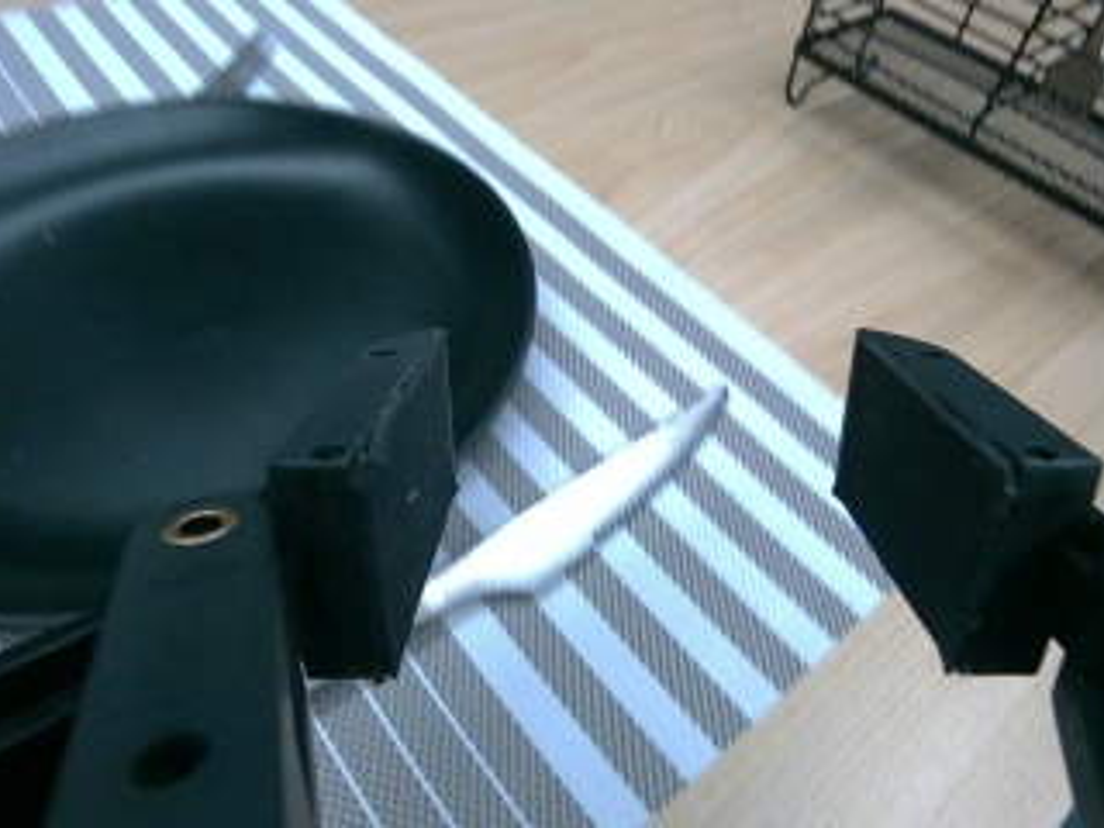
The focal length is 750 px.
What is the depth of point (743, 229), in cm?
31.8
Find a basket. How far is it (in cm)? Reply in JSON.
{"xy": [1064, 146], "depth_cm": 39.0}
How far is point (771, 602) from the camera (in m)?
0.21
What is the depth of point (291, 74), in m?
0.36
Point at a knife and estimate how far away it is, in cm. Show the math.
Pixel: (581, 512)
Edges: (559, 488), (599, 544)
Apparent span = sqrt((599 - 559)^2 + (544 - 488)^2) = 69 px
Actual span ≈ 2.0 cm
Distance = focal length * actual span / apparent span = 750 * 2.0 / 69 = 21.7 cm
